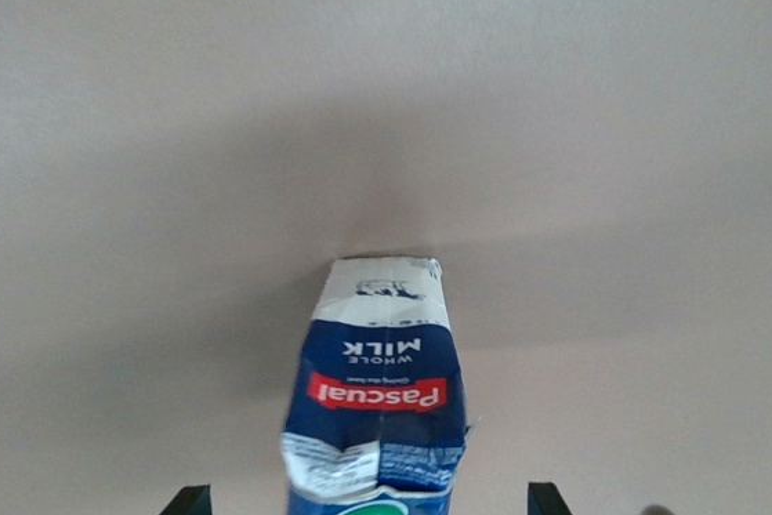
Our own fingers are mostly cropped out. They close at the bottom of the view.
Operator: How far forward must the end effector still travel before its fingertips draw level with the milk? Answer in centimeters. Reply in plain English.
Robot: About 2.7 cm along the axis.
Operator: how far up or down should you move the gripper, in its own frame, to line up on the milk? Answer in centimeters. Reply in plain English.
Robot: About 1.6 cm up.
